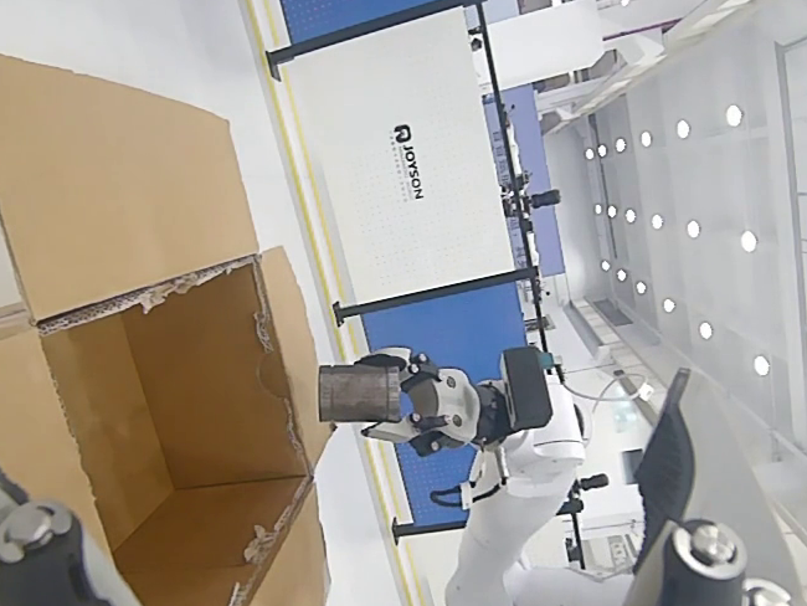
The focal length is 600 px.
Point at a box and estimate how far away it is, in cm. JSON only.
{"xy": [150, 383], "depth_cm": 59.6}
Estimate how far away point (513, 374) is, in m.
0.51
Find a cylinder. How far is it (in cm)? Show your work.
Location: (354, 391)
Edge pixels: (318, 393), (400, 393)
Size in the image = 400 − 318 = 82 px
True size ≈ 7.0 cm
Distance = focal length × true size / size in the image = 600 × 7.0 / 82 = 51.2 cm
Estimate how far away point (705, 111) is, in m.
6.36
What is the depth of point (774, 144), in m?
5.39
